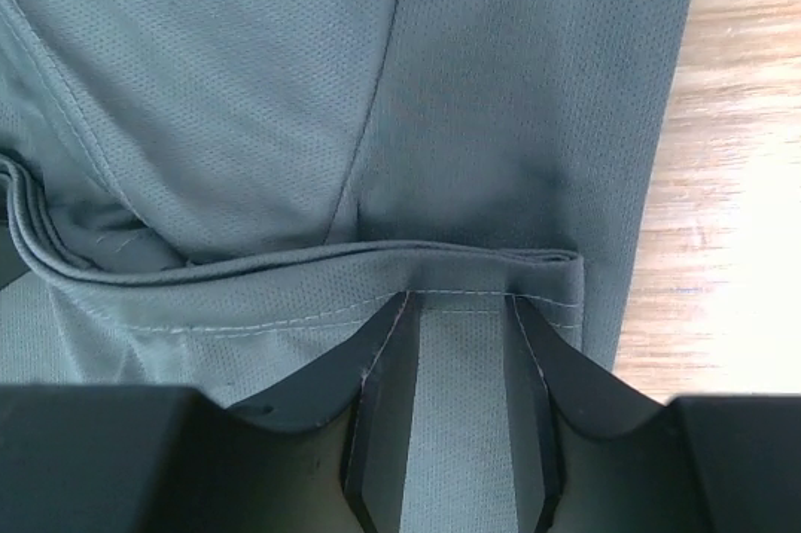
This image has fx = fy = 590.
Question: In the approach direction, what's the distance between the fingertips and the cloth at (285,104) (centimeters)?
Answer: 3.7 centimeters

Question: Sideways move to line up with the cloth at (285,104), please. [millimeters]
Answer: Left by 43 millimeters

